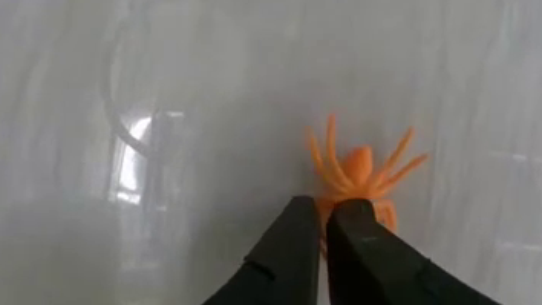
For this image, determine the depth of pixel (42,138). Approx. 10.8 centimeters.
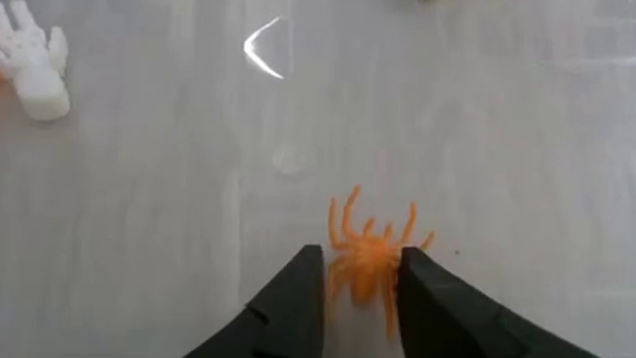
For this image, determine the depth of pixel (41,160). Approx. 12.1 centimeters.
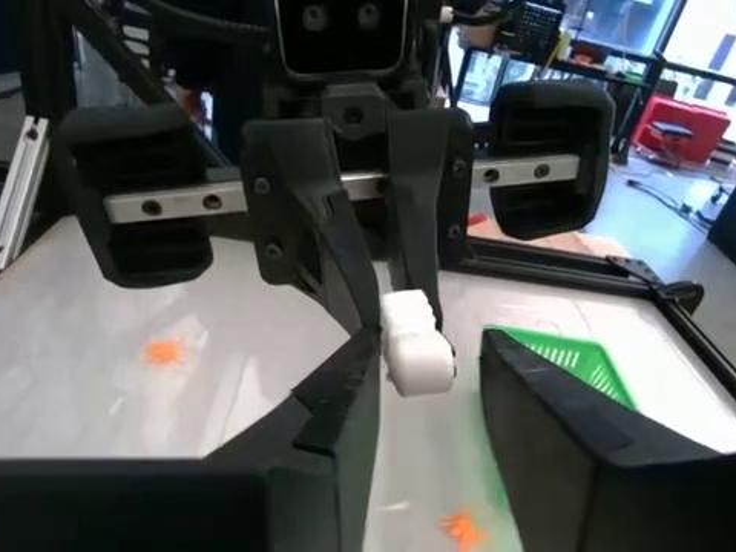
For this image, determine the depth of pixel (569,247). Approx. 72.9 centimeters.
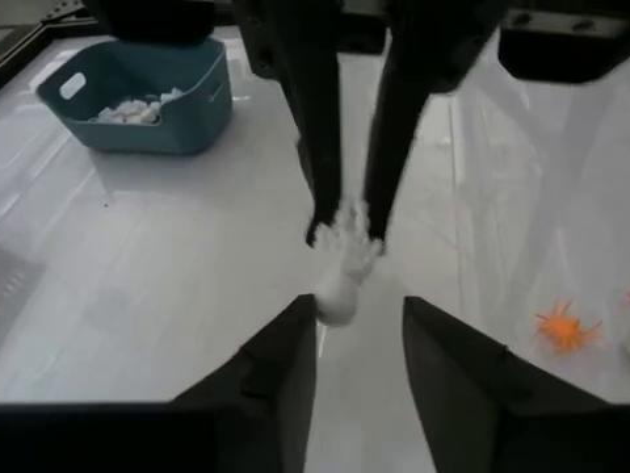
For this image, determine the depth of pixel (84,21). Approx. 56.6 centimeters.
